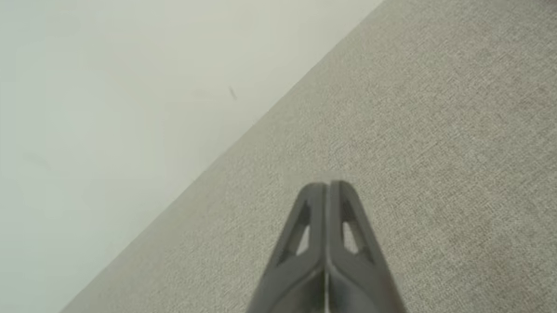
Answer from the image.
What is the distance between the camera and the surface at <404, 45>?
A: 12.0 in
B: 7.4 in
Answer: A
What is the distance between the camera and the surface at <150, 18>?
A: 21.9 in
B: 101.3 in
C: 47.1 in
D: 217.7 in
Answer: A
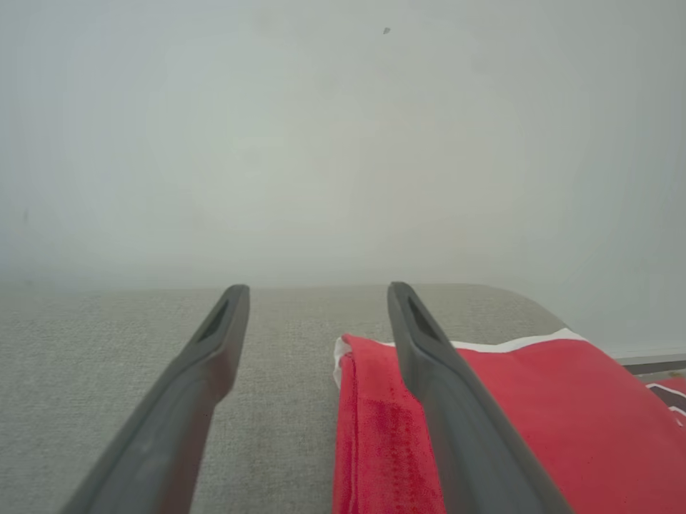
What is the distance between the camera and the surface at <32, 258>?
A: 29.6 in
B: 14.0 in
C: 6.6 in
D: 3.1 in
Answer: B
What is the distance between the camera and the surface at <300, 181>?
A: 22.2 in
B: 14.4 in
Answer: B
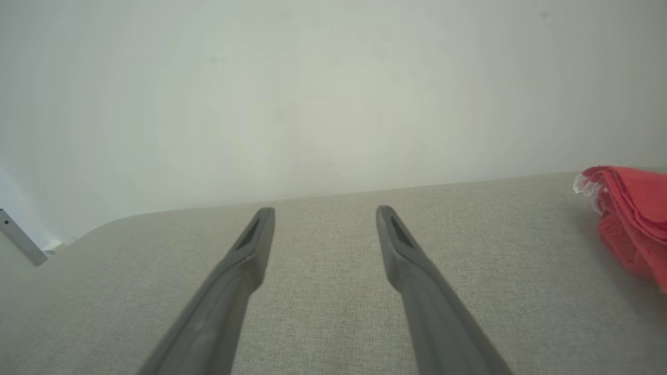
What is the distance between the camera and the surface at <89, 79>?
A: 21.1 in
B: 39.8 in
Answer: A
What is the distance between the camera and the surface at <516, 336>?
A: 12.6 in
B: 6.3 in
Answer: B
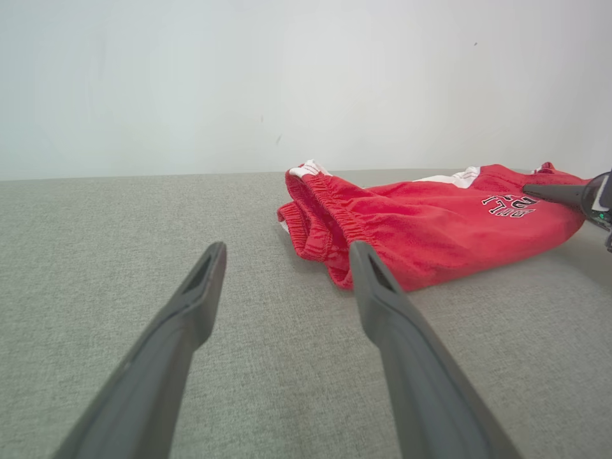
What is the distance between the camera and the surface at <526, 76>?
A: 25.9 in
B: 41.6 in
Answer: A
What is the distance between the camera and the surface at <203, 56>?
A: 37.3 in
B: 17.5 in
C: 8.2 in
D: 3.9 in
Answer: B
